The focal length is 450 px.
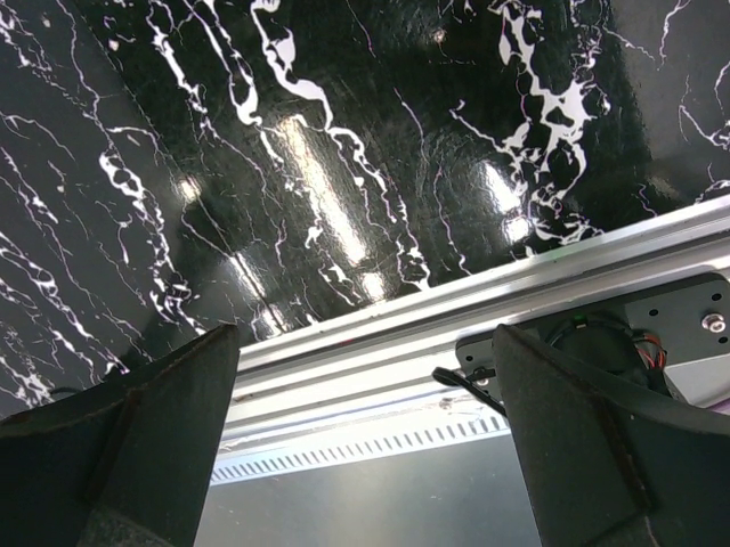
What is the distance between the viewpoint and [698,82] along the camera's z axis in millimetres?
259

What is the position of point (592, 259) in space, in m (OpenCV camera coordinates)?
(0.163, -0.014, 0.325)

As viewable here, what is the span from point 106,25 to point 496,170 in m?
0.284

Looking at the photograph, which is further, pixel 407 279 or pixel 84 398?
pixel 407 279

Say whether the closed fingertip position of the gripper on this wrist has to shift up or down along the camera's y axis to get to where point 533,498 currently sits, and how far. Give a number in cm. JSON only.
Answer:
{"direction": "down", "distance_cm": 3.9}

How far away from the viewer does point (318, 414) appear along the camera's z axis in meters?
0.453

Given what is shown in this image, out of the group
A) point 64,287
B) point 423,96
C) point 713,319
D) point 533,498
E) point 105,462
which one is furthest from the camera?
point 64,287

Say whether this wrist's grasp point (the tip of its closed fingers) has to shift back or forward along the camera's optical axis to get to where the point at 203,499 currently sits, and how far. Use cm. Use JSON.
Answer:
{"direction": "back", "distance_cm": 3.0}

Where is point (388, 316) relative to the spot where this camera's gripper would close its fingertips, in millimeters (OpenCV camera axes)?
(18, 13, 231)

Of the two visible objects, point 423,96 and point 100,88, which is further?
point 100,88

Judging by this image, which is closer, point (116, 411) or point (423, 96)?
point (116, 411)

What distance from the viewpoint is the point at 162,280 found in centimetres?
40.2

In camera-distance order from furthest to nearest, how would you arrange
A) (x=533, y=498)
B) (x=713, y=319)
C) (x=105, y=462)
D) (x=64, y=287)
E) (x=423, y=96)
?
(x=64, y=287)
(x=713, y=319)
(x=423, y=96)
(x=533, y=498)
(x=105, y=462)

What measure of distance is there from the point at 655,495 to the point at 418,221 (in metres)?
0.277

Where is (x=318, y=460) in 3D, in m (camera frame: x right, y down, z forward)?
(-0.056, 0.200, 0.488)

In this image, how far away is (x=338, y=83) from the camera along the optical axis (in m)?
0.294

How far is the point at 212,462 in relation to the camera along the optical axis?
0.126m

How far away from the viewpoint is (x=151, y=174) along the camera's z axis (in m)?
0.351

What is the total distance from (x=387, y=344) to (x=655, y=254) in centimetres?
21.9

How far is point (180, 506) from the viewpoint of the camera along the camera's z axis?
105 mm

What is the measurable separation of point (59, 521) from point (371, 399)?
1.231 ft

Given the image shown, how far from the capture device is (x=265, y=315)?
402 millimetres

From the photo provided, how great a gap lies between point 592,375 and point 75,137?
1.299 ft

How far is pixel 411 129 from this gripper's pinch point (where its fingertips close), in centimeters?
19.6

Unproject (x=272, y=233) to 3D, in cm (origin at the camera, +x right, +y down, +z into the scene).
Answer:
(-7.8, -3.6, 35.9)

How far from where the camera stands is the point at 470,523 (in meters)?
0.495

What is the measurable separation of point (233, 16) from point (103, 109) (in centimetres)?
12.8
